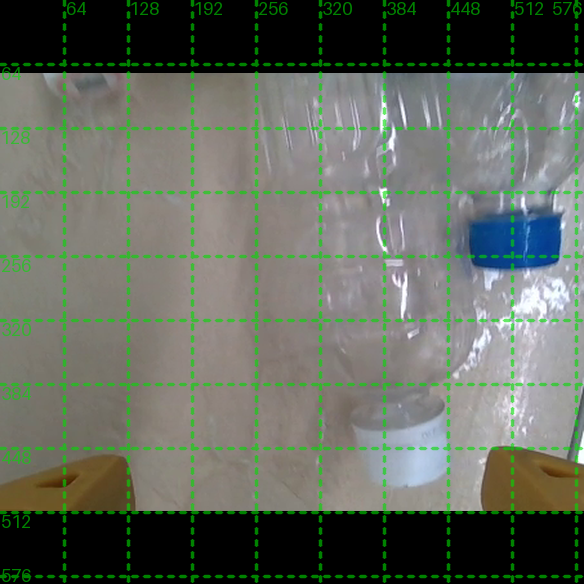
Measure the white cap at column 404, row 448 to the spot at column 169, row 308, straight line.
11.1 cm.

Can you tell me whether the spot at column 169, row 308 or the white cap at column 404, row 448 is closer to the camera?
The white cap at column 404, row 448.

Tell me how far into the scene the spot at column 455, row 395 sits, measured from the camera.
20.1 cm.

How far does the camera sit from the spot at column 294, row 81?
15.8 cm.

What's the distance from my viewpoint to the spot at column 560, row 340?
19.6 cm.

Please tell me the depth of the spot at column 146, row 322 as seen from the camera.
21.4 cm.

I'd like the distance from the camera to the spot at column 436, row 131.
16.7 cm.

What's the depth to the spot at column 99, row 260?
21.6 cm.

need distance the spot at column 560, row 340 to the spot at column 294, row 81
14.1 cm.

